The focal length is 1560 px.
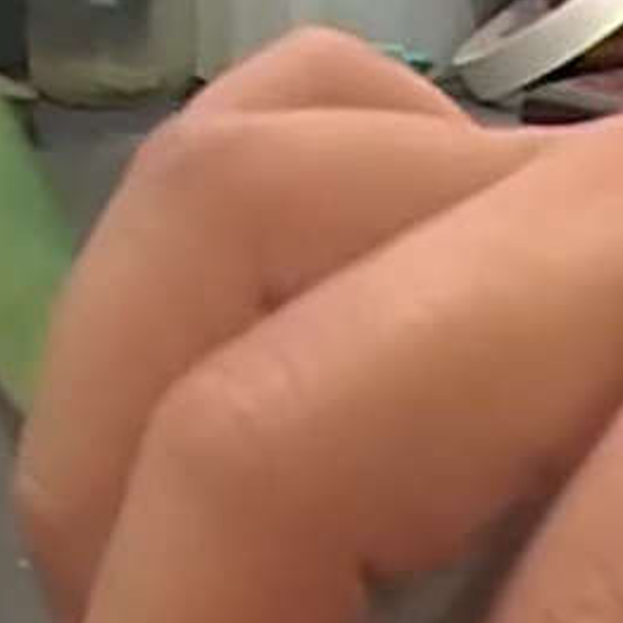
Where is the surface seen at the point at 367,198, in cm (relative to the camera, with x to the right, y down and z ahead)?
(0.5, -0.9, 12.8)

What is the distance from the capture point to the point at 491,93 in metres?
0.655

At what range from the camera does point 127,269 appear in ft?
0.405

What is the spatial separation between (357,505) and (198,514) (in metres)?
0.011

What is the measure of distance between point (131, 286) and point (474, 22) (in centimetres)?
58.8

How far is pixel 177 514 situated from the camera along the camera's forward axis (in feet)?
0.356

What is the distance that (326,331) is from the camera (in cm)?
11.3

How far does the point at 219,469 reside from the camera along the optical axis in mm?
108

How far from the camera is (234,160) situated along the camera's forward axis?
0.123m

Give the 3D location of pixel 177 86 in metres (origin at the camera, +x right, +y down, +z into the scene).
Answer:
(-0.053, -0.089, 0.629)

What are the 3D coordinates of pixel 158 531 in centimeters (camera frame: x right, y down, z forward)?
(-1.1, 1.5, 10.9)

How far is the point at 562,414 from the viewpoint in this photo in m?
0.116

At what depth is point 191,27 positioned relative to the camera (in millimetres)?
659

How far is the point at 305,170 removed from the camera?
125 millimetres

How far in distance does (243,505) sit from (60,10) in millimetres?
566
